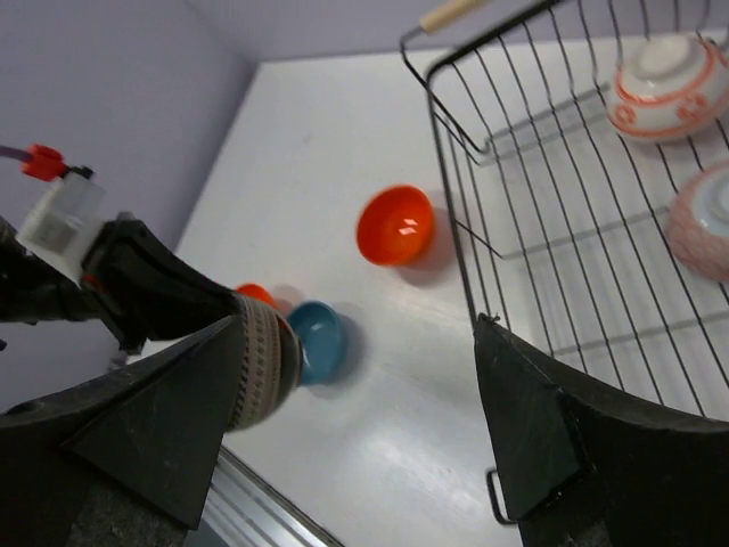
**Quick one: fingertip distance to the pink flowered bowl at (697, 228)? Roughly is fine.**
About 37 centimeters.

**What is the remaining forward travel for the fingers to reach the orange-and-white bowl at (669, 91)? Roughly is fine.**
About 32 centimeters.

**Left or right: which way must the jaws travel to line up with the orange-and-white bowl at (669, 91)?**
Right.

